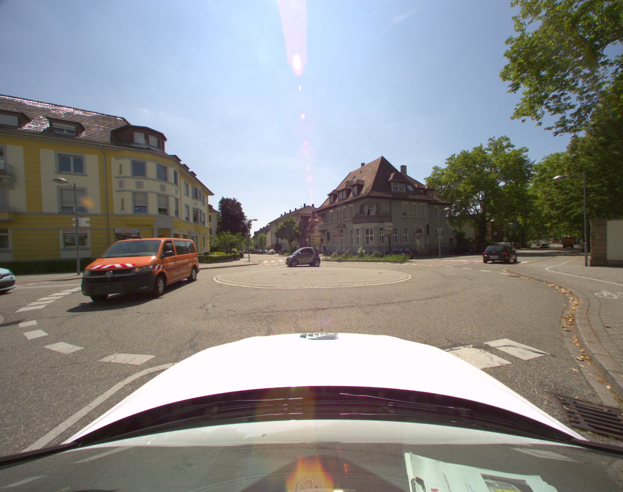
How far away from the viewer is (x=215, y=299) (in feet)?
21.4

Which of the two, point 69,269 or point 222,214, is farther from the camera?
point 222,214

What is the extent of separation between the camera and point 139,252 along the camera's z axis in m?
8.78

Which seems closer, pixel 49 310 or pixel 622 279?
pixel 49 310

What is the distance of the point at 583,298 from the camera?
595 centimetres

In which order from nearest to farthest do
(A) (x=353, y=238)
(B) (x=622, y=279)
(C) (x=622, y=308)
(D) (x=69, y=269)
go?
1. (C) (x=622, y=308)
2. (B) (x=622, y=279)
3. (D) (x=69, y=269)
4. (A) (x=353, y=238)

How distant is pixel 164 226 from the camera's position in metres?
24.0

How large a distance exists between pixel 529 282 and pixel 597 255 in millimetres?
9646

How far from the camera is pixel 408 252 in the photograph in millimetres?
27750

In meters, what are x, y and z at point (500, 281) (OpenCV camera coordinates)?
(7.43, 1.46, 9.40)

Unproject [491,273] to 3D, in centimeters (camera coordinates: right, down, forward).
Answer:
(907, 145, 1201)

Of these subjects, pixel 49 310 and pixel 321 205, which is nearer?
pixel 49 310

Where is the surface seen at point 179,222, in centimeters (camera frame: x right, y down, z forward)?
(-1554, -253, 2652)

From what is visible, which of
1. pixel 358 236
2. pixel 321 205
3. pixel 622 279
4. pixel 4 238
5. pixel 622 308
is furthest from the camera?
pixel 321 205

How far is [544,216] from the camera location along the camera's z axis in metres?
38.3

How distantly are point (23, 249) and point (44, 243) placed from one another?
1284 millimetres

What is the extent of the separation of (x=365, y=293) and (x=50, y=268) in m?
21.3

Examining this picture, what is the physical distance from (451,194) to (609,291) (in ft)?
128

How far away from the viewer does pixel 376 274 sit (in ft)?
39.5

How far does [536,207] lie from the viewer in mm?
36308

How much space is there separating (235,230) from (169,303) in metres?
53.3

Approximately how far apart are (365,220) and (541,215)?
31.4 m

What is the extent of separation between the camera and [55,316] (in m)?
5.65
